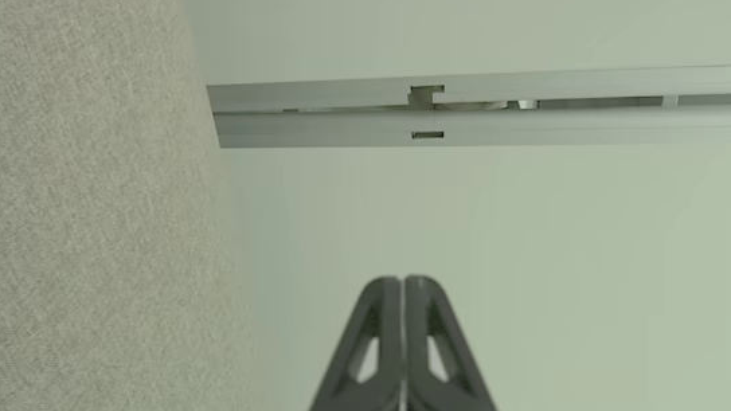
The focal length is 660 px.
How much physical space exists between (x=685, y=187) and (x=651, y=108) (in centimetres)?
9.7

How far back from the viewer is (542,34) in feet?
2.13

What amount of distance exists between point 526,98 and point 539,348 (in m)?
0.34

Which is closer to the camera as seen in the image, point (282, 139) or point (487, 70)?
point (487, 70)

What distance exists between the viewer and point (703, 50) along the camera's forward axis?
2.129 ft

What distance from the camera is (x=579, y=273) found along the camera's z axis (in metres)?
0.78

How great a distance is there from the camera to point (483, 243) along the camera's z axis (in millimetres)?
769

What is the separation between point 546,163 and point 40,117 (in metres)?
0.58

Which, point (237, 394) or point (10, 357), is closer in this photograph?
point (10, 357)

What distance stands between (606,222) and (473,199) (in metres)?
0.15

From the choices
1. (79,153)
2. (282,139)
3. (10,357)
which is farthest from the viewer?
(282,139)

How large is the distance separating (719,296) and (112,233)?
733mm

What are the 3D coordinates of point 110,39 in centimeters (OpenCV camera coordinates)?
(-10.7, -7.0, 28.4)

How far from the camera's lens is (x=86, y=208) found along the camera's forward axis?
0.26m

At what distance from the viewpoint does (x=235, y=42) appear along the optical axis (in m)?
0.68

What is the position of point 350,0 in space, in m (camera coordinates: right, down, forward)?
(-0.012, -0.197, 0.647)

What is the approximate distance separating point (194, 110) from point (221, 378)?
0.509 ft

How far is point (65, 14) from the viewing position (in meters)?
0.25

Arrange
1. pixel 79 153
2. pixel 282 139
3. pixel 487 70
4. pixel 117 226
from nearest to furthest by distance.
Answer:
pixel 79 153, pixel 117 226, pixel 487 70, pixel 282 139

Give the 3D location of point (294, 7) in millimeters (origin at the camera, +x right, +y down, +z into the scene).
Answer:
(-66, -193, 657)

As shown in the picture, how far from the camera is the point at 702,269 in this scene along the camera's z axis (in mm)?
750

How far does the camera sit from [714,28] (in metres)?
0.64
